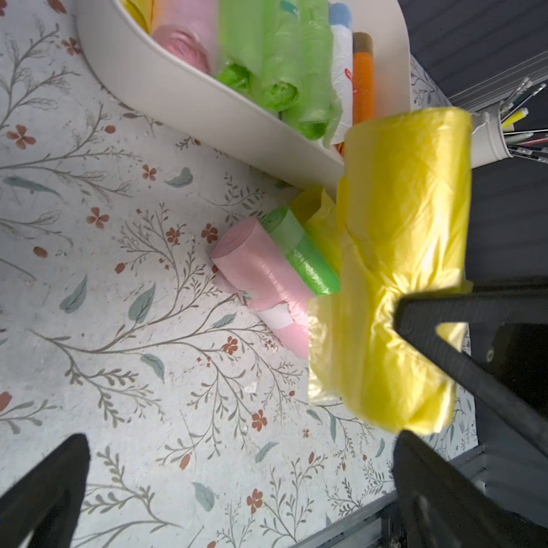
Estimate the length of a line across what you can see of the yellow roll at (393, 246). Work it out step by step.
Real size ≈ 12.1 cm
Edge pixels: (374, 423), (409, 113)
Apparent size = √((409 − 374)² + (423 − 113)²) = 312 px
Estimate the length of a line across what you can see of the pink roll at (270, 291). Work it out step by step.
Real size ≈ 4.9 cm
Edge pixels: (250, 307), (296, 272)
Apparent size = √((296 − 250)² + (307 − 272)²) = 58 px
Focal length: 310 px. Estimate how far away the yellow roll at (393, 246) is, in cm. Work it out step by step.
Distance = focal length × real size ÷ apparent size = 310 × 12.1 ÷ 312 = 12.0 cm
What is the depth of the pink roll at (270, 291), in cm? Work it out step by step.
Distance = focal length × real size ÷ apparent size = 310 × 4.9 ÷ 58 = 26.2 cm
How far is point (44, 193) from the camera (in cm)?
19.7
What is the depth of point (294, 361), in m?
0.322
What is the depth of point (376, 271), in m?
0.130
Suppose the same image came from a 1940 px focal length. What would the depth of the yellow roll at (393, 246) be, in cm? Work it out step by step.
Distance = focal length × real size ÷ apparent size = 1940 × 12.1 ÷ 312 = 75.2 cm
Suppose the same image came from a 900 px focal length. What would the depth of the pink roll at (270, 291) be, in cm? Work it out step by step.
Distance = focal length × real size ÷ apparent size = 900 × 4.9 ÷ 58 = 76.0 cm
